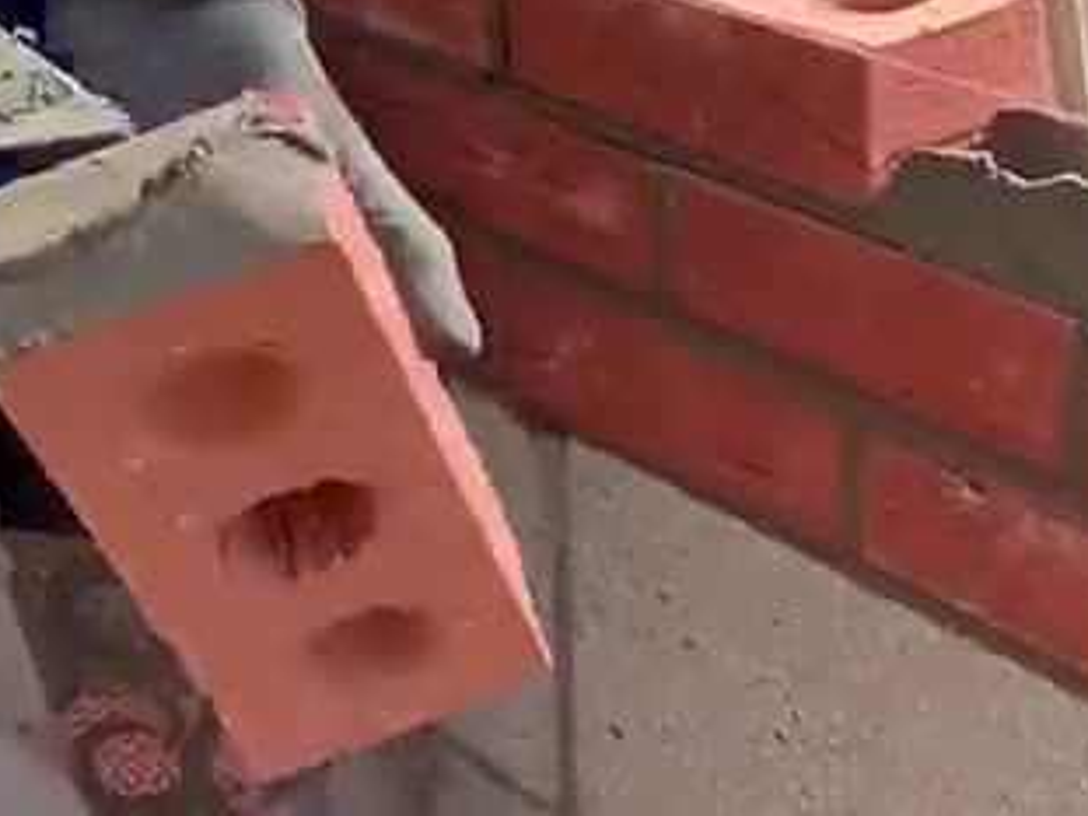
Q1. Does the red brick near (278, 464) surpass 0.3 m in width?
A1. no

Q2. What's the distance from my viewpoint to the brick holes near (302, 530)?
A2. 1.27 m

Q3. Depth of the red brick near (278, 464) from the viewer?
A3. 1.24 m

